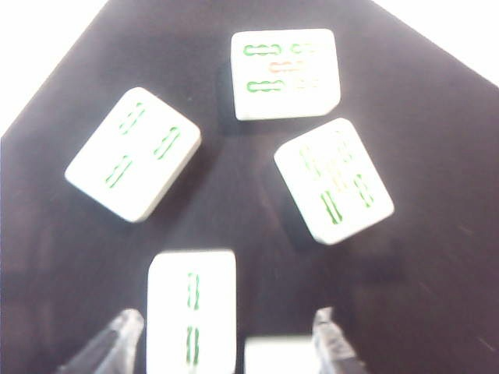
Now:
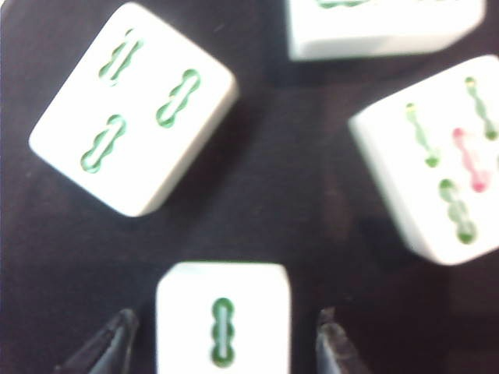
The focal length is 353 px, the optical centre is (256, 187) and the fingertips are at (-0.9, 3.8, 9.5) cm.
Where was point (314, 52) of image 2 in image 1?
[249, 115]
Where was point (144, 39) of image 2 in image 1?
[146, 108]
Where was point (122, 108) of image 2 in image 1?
[130, 149]
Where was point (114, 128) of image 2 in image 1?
[124, 164]
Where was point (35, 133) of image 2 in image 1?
[70, 167]
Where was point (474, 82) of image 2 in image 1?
[337, 133]
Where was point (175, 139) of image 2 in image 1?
[163, 168]
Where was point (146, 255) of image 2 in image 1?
[138, 251]
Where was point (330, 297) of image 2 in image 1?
[264, 275]
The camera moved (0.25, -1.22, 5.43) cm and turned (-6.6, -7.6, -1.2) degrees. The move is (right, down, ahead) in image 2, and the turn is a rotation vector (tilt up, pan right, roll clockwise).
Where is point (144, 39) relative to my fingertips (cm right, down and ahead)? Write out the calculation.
In image 1: (146, 108)
Lens distortion: small
Without the rotation = (146, 108) rotated by (6.6, 7.6, 1.2) degrees = (195, 65)
Parallax in x = 195 - 144 = 51 px
Pixels from centre = 195 - 256 = -61 px
Depth = (focal length * move right - pixels from centre * move ahead) / parallax = (353 * 0.25 - (-61) * 5.43) / 51 = (88.25 - (-331.23)) / 51 = 419.48 / 51 = 8.2 cm
Right of the camera = (x - centre x) * depth / focal length = (144 - 256) * 8.2 / 353 = -2.6 cm
Down from the camera = (y - centre y) * depth / focal length = (39 - 187) * 8.2 / 353 = -3.4 cm
Offset = (right, down, depth) - fingertips = (-2.6, -3.4, 8.2) - (-0.9, 3.8, 9.5) = (-1.7, -7.2, -1.3) cm
Between the fingers? no
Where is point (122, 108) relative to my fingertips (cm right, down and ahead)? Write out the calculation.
In image 1: (130, 149)
Lens distortion: small
Without the rotation = (130, 149) rotated by (6.6, 7.6, 1.2) degrees = (180, 107)
Parallax in x = 180 - 122 = 58 px
Pixels from centre = 180 - 256 = -76 px
Depth = (focal length * move right - pixels from centre * move ahead) / parallax = (353 * 0.25 - (-76) * 5.43) / 58 = (88.25 - (-412.68)) / 58 = 500.93 / 58 = 8.6 cm
Right of the camera = (x - centre x) * depth / focal length = (122 - 256) * 8.6 / 353 = -3.3 cm
Down from the camera = (y - centre y) * depth / focal length = (108 - 187) * 8.6 / 353 = -1.9 cm
Offset = (right, down, depth) - fingertips = (-3.3, -1.9, 8.6) - (-0.9, 3.8, 9.5) = (-2.4, -5.7, -0.9) cm
Between the fingers? no
